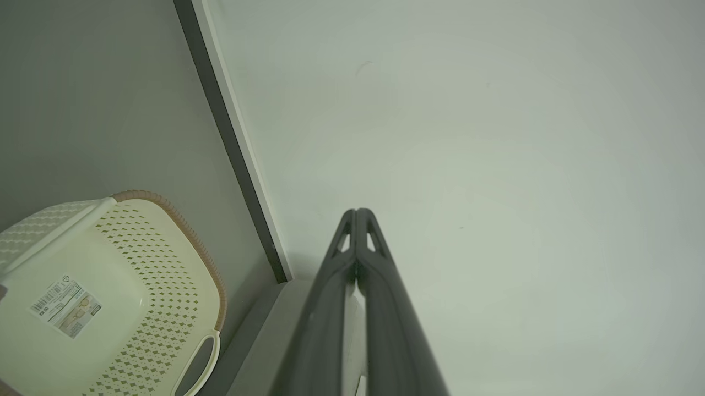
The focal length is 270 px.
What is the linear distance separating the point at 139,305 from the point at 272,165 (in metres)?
0.42

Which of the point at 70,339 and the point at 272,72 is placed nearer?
the point at 70,339

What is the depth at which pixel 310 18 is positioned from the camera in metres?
0.49

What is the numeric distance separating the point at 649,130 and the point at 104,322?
3.155ft

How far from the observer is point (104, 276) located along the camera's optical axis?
1.439 ft

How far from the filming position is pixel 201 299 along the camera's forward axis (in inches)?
19.43

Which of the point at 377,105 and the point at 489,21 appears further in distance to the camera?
the point at 377,105

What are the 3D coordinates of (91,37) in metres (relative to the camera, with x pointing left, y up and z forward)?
(0.404, 0.268, 0.390)

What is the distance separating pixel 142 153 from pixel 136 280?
235 millimetres

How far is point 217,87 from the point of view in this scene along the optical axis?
0.59m

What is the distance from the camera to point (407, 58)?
514 mm

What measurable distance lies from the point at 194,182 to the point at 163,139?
0.12 m

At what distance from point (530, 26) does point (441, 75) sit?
0.15 meters

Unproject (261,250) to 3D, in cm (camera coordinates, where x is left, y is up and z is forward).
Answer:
(29.9, -13.5, 89.8)

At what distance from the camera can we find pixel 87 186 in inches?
15.70

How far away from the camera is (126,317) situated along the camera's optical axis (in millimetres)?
464

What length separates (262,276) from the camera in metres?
0.88

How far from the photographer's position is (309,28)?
19.57 inches

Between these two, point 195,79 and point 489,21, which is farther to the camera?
point 195,79

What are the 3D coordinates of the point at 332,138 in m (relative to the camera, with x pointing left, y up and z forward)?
(0.046, 0.170, 0.643)

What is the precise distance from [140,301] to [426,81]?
68.8 cm
